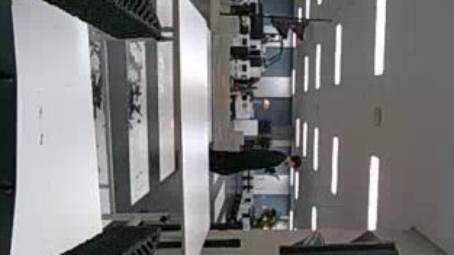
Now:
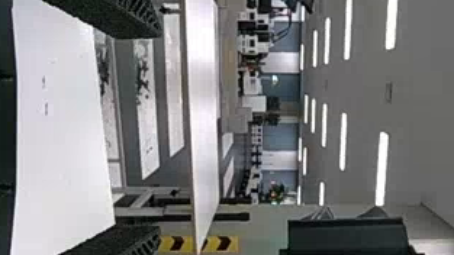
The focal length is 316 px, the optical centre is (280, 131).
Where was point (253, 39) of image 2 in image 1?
[245, 64]
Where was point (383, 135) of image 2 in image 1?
[374, 159]
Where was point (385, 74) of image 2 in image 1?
[374, 99]
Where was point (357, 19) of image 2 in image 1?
[347, 46]
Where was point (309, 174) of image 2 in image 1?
[301, 198]
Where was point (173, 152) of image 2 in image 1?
[163, 177]
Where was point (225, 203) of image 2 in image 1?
[215, 229]
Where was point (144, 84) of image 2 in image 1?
[136, 109]
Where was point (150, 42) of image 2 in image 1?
[143, 68]
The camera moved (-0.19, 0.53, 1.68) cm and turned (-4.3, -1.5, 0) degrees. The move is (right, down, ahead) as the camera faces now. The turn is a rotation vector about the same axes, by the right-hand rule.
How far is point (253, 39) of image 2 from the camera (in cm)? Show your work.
Same point in image 1: (245, 64)
Lens distortion: small
Corrected for the turn = (245, 64) rotated by (4.3, 1.5, 0) degrees = (253, 39)
Shift in x = 253 - 253 = 0 px, too small to triangulate
Depth ≈ 933.2 cm
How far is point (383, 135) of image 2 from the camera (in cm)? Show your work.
Same point in image 1: (374, 159)
Lens distortion: small
Corrected for the turn = (374, 159) rotated by (4.3, 1.5, 0) degrees = (383, 135)
Shift in x = 383 - 383 = 0 px, too small to triangulate
Depth ≈ 452.7 cm
